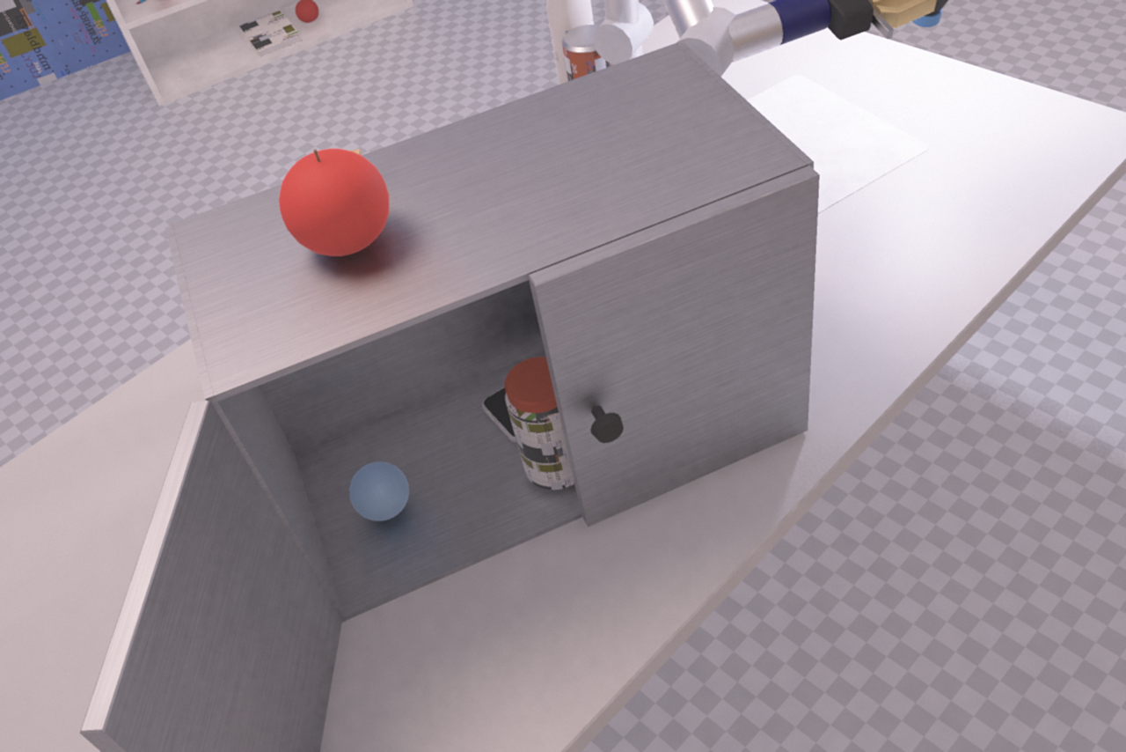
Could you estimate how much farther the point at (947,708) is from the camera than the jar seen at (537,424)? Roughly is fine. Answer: About 0.50 m.
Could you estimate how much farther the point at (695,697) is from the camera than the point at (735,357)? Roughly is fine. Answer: About 0.59 m.
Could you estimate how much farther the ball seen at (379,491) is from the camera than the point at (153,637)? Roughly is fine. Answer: About 0.35 m.
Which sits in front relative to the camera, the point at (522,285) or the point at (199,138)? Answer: The point at (522,285).
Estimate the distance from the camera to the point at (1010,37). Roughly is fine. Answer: About 2.49 m.
